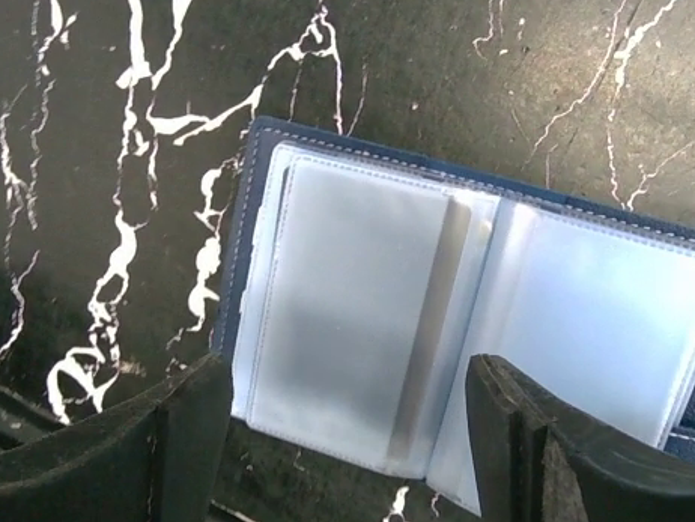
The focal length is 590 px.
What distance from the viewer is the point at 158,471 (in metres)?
0.095

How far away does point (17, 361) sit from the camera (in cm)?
24.2

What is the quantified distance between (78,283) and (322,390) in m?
0.105

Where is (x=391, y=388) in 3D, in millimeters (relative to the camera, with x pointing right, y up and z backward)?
(14, -40, -183)

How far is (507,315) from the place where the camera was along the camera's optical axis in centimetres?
16.8

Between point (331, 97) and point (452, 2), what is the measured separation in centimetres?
4.5

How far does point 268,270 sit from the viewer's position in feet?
0.631

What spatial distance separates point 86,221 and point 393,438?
0.135 metres

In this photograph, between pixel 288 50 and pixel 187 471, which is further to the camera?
pixel 288 50

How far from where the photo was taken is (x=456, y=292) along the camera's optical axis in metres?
0.174

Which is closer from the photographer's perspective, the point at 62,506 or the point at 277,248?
the point at 62,506

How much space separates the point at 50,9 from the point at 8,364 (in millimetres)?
136

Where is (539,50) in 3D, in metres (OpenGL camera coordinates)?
(0.055, 0.060, -0.169)

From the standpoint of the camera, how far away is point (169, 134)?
20.6 cm

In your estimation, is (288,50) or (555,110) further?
(288,50)

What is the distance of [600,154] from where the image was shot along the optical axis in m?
0.168

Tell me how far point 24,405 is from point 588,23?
0.819 ft

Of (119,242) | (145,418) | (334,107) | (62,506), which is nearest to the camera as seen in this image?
(62,506)

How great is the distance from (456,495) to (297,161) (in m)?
0.115

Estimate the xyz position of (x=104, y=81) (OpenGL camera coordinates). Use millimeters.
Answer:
(-83, 61, -210)

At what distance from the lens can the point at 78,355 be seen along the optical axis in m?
0.232

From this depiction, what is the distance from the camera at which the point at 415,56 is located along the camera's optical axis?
0.179 meters

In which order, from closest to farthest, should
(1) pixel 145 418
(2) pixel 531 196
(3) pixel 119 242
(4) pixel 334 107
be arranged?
(1) pixel 145 418 → (2) pixel 531 196 → (4) pixel 334 107 → (3) pixel 119 242
